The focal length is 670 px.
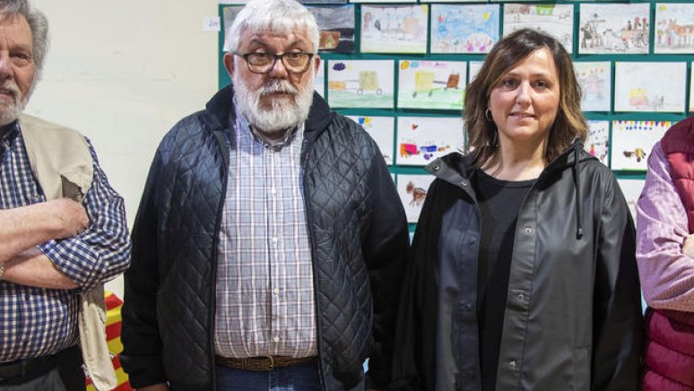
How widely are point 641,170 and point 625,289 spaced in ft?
5.76

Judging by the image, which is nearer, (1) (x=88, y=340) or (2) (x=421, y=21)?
(1) (x=88, y=340)

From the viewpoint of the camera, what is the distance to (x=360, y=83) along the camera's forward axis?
3317 mm

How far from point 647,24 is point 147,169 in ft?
8.51

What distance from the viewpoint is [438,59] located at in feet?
10.7

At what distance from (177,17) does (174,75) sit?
0.96 ft

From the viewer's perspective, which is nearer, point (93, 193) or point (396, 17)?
point (93, 193)

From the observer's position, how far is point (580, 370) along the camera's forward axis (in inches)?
59.5

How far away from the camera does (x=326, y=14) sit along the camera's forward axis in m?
3.30

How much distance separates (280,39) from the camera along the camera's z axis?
174 cm

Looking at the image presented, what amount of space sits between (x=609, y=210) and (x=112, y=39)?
278 centimetres

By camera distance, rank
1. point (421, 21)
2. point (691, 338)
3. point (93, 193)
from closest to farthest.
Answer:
1. point (691, 338)
2. point (93, 193)
3. point (421, 21)

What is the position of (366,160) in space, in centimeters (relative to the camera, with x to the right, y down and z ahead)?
(5, -10, 184)

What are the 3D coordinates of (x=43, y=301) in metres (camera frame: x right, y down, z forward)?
(-0.71, 0.25, 1.59)

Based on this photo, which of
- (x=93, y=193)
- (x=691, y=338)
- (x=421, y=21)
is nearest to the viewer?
(x=691, y=338)

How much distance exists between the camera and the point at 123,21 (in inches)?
137

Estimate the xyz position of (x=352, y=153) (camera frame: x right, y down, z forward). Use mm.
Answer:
(17, -113, 1818)

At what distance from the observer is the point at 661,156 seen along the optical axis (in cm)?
164

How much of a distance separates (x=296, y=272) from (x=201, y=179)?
34 centimetres

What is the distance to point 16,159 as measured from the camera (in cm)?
168

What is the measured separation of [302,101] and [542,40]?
24.9 inches

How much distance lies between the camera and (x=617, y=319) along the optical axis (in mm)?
1536

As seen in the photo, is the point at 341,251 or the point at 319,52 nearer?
the point at 341,251
